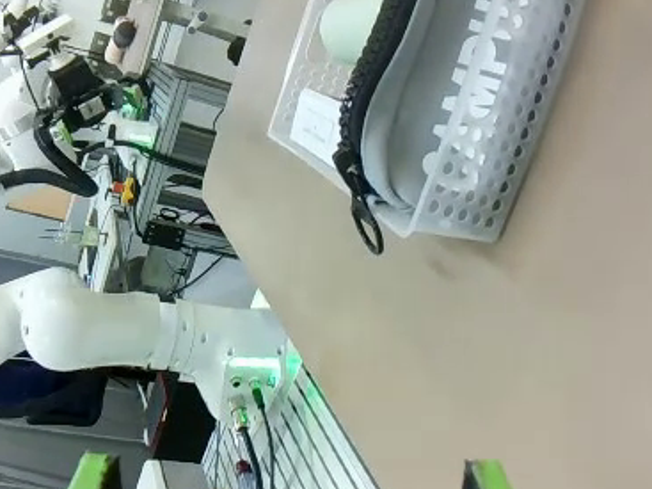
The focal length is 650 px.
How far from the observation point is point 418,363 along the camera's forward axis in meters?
0.533

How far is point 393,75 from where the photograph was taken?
38.5cm

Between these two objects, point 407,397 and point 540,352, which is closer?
point 540,352

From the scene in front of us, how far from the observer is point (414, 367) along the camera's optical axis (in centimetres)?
53.5

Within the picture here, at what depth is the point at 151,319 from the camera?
37.15 inches

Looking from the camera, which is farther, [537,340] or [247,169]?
[247,169]

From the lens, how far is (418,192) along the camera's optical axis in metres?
0.402

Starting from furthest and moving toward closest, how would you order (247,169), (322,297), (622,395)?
(247,169), (322,297), (622,395)

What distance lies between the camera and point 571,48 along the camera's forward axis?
0.390m

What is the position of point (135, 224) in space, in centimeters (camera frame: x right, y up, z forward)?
(-71.8, 7.9, 238.5)

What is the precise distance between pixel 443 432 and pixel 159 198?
204.8cm

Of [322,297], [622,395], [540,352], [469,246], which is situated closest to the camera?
[622,395]

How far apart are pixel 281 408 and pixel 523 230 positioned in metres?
0.614

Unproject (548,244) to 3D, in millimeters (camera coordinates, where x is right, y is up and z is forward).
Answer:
(143, 1, 400)

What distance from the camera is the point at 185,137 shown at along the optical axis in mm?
2285

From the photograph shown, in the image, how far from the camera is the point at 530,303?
410 millimetres

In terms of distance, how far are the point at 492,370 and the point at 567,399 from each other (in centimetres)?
8.3

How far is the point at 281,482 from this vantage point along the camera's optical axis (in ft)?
2.992

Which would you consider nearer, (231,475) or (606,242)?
(606,242)

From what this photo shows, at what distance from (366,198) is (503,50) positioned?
0.415ft

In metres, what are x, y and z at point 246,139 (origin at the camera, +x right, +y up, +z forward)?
(-0.131, 0.176, 1.069)

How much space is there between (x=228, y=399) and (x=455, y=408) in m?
0.595

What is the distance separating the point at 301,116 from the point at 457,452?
0.350 metres
